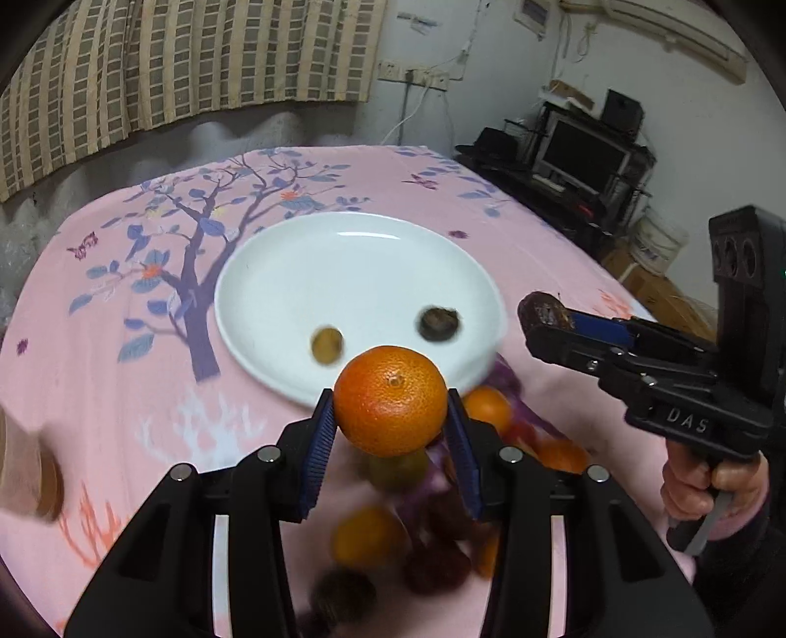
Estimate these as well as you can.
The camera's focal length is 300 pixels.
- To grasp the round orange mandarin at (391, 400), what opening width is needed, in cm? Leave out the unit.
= 4.2
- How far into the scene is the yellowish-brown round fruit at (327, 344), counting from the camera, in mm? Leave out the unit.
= 212
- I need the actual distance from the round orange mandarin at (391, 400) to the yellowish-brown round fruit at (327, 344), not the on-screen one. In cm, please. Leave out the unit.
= 12.3
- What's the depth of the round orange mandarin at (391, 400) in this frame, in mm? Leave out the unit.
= 98
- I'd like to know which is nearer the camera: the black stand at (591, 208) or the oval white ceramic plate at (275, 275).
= oval white ceramic plate
